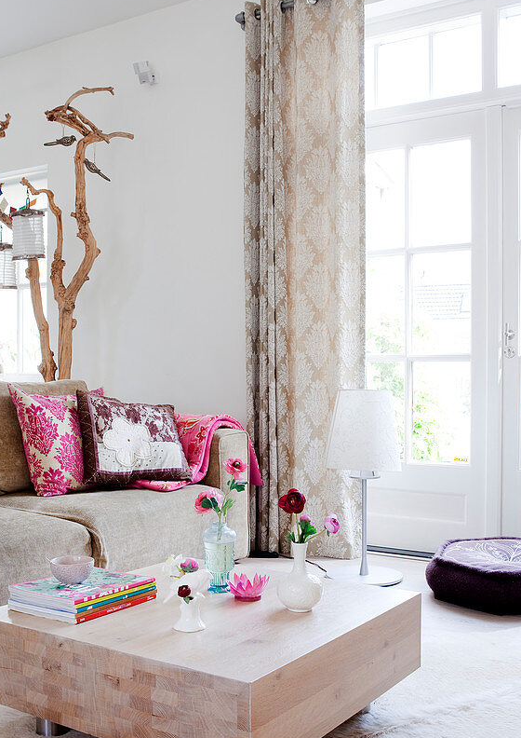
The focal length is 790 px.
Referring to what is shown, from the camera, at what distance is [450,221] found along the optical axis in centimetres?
365

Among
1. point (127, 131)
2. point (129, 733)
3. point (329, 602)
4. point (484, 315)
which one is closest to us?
point (129, 733)

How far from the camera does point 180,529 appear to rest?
3030mm

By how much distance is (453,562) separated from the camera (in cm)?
285

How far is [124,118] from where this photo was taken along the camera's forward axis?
14.7ft

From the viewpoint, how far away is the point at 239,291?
4001 millimetres

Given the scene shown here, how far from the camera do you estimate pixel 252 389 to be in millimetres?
3774

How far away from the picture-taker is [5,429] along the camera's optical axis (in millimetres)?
3180

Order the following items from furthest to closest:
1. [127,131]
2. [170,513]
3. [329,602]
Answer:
[127,131]
[170,513]
[329,602]

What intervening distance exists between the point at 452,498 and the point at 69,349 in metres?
2.17

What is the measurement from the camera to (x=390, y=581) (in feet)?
9.95

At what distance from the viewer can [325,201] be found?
12.1 feet

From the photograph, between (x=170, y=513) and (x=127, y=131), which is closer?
(x=170, y=513)

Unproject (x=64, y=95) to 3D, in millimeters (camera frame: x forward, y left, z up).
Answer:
(4723, 1142, 1586)

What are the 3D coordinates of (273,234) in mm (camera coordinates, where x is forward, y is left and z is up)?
(3728, -63, 624)

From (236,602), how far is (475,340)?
2.06m

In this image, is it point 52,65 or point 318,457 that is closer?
point 318,457

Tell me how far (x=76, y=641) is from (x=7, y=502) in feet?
4.80

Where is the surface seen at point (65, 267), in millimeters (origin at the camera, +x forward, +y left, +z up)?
(4673, 1142, 587)

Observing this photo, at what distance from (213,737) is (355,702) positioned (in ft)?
1.35

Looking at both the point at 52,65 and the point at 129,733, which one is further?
the point at 52,65

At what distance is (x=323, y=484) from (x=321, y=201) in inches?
51.0

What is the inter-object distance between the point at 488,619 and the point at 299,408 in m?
1.34
